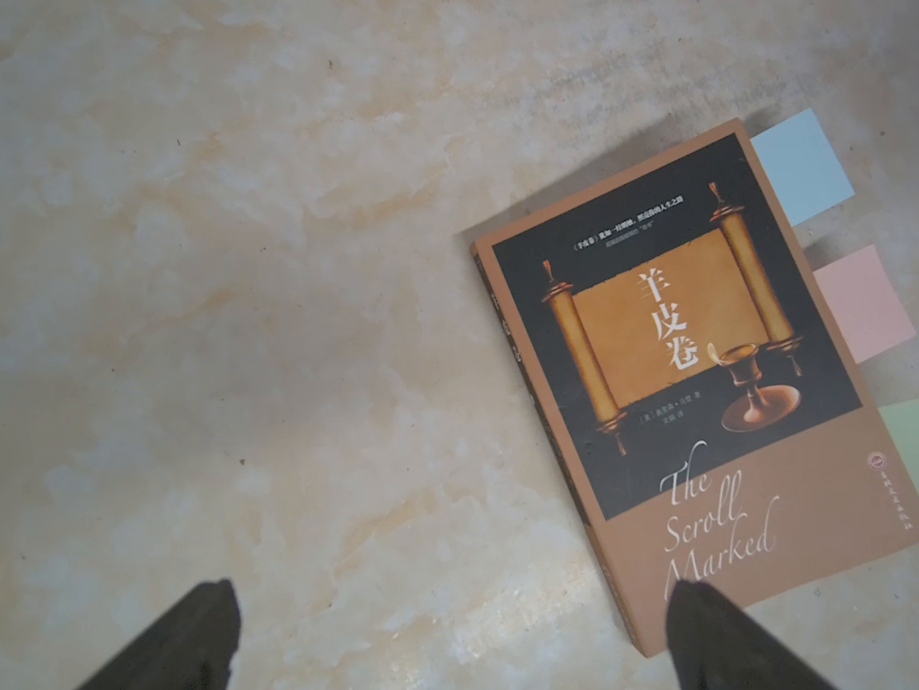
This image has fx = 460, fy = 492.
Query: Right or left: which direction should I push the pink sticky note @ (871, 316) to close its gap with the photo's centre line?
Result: Left
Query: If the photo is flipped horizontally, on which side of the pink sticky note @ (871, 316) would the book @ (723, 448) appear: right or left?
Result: Right
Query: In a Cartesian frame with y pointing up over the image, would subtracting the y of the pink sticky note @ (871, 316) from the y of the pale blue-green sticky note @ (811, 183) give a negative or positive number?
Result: Positive
